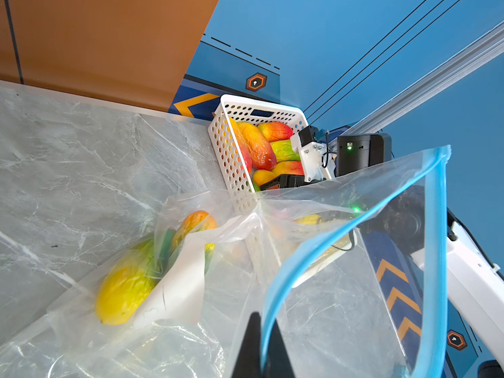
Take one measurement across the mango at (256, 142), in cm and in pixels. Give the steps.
Physical size ≈ 10.5 cm
Edge pixels: (249, 123), (268, 170)
Size in the image = sqrt((268 - 249)^2 + (170 - 123)^2) = 51 px
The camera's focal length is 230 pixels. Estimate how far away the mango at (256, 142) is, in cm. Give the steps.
Distance from the camera = focal length * physical size / size in the image = 230 * 10.5 / 51 = 47.4 cm
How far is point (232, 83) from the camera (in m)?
0.445
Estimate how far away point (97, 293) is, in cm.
27.7
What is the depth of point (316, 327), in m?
0.474
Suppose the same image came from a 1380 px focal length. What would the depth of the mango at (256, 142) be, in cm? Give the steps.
Distance from the camera = focal length * physical size / size in the image = 1380 * 10.5 / 51 = 284.1 cm
